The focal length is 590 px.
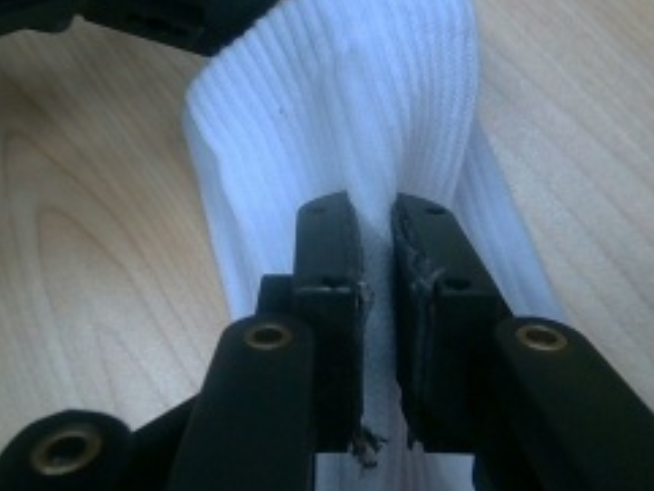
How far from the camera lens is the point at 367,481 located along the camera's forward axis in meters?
0.090

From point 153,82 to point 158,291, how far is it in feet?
0.203

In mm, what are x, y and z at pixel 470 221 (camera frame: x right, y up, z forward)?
(32, 6, 134)

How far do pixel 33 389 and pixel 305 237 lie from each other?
0.316 ft

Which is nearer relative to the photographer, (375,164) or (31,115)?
(375,164)

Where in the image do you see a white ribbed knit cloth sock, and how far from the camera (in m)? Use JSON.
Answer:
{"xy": [348, 99], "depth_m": 0.099}

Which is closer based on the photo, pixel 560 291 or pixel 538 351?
pixel 538 351

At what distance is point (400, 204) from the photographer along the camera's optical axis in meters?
0.096

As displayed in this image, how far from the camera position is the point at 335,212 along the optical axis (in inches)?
3.69

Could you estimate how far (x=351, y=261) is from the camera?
8.2cm

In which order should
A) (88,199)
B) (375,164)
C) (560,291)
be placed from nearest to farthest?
(375,164) → (560,291) → (88,199)

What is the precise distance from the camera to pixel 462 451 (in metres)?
0.081

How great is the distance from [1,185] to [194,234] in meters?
0.060

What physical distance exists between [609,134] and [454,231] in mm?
78

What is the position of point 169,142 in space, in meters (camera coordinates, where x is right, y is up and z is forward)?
(-0.043, 0.028, 0.160)

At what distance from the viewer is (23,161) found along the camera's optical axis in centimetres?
16.4

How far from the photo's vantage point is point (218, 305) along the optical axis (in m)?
0.144

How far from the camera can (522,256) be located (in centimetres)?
13.6
